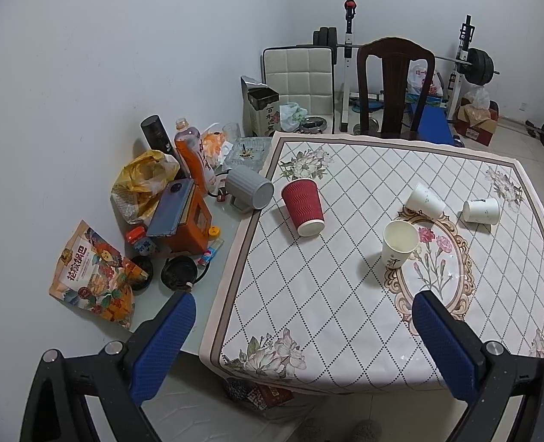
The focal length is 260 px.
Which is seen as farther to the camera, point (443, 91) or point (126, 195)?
point (443, 91)

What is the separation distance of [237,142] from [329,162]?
29.4 cm

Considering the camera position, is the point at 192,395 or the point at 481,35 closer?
the point at 192,395

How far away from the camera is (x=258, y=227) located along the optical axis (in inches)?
24.90

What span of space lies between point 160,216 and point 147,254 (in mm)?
147

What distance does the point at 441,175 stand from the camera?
643mm

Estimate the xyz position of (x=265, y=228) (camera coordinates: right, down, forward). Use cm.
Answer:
(-1.6, 1.9, 62.7)

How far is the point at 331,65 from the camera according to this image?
1.25 meters

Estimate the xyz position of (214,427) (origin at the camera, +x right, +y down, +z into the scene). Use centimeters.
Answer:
(-15.3, 48.4, 47.0)

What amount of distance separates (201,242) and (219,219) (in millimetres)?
100

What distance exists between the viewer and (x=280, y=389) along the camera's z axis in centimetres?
63.0

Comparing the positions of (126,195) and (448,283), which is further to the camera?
(126,195)

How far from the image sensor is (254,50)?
1195 millimetres

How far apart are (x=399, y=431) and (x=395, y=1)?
2.84 m

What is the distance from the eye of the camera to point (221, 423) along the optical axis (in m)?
0.50

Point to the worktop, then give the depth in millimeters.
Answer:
(343, 357), 419 millimeters

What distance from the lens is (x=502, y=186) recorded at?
57.7 cm

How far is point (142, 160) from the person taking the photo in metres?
0.56
